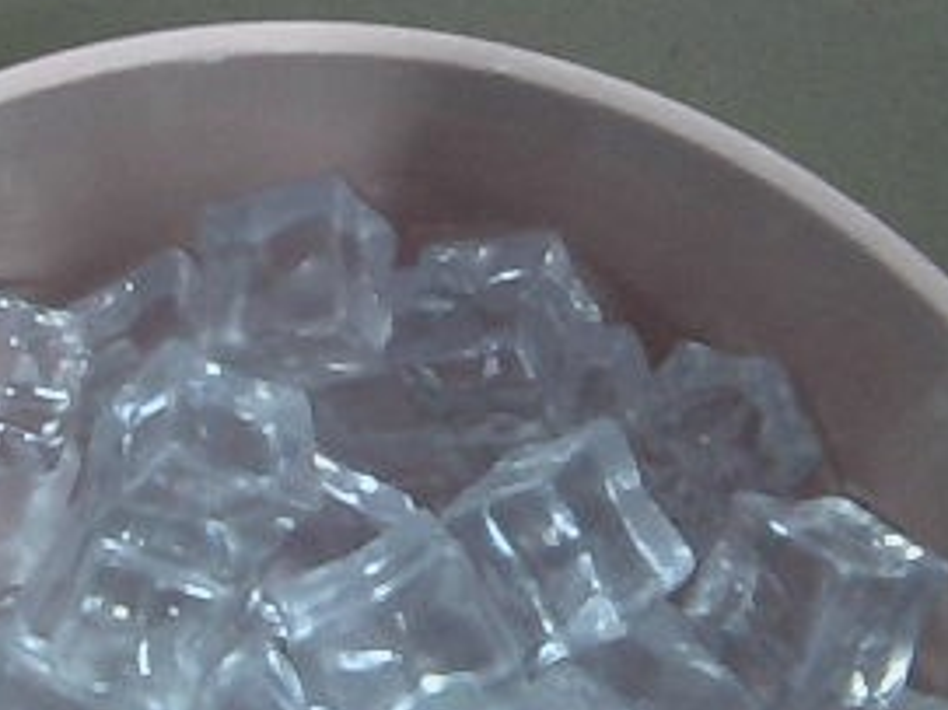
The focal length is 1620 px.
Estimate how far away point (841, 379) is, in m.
0.204
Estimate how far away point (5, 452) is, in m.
0.225
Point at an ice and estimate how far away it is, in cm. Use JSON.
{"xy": [813, 596], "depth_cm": 21.1}
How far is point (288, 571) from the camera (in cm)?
21.5
